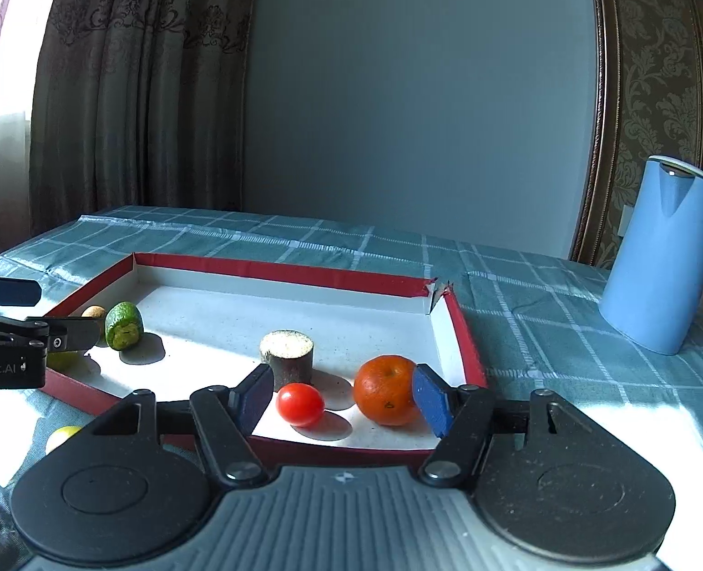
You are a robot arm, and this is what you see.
Check if the red tomato at (300, 405) is closer to camera than the surface at (503, 365). -> Yes.
For this image, determine the depth of the orange at (385, 390). -> 18.3cm.
Which is at less depth: the grey stump at (287, 357) or the surface at (228, 11)? -> The grey stump at (287, 357).
For this image, determine the depth of the surface at (113, 340). -> 20.4cm.
At what distance from the camera does the surface at (70, 181) appear? -> 69.6cm.
